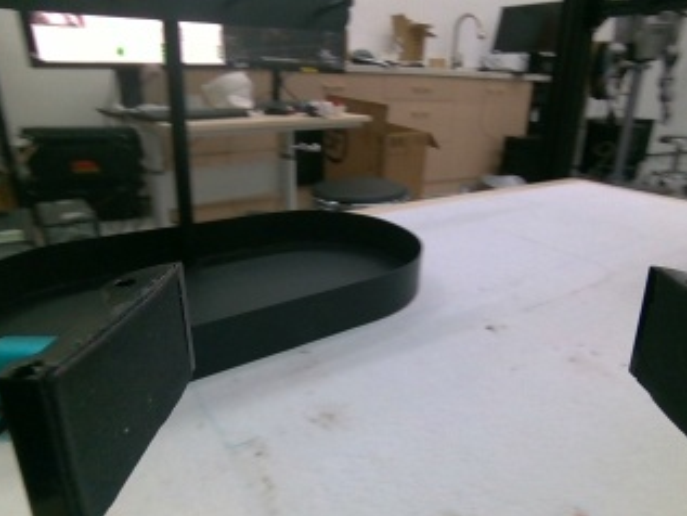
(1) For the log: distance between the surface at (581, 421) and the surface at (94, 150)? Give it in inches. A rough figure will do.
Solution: 108
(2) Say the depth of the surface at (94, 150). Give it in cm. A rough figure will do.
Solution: 250
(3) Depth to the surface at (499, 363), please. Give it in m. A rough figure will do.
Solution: 0.25
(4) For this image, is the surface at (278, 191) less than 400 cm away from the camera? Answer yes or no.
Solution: yes
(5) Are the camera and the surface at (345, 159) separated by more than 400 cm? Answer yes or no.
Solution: no
